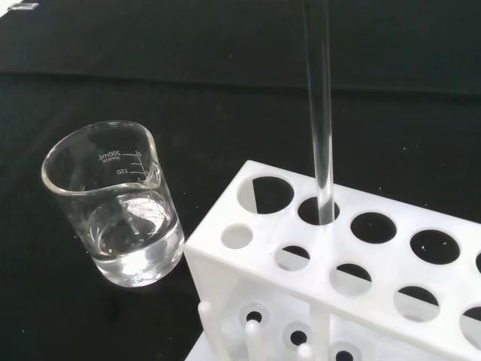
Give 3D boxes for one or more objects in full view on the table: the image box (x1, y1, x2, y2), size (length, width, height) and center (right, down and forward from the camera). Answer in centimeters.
1. glass beaker: [41, 121, 184, 287]; [6.6, 6.5, 10.0]; [-7.8, 2.0, 31.1] cm

